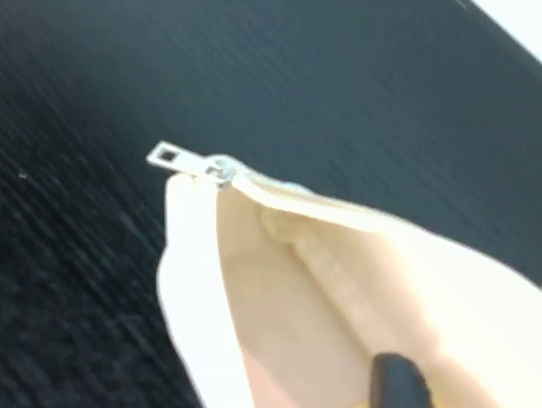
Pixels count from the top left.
Between the spot at 346,70 and the spot at 190,382, the lens is nearest to the spot at 190,382.
The camera sees the spot at 494,246 at a depth of 311 mm.
Comparing the spot at 129,382 with the spot at 208,36, the object at greater depth is the spot at 208,36.
The camera sees the spot at 320,116 at a depth of 333 mm.
Between the spot at 494,246 and the spot at 190,382, the distance is 141 mm.
distance from the spot at 346,70 to the spot at 129,382 is roughly 173 mm
The estimated depth of the spot at 1,65 from the camera is 342 mm.
The distance from the spot at 208,36 to the spot at 1,65 is 99 mm.
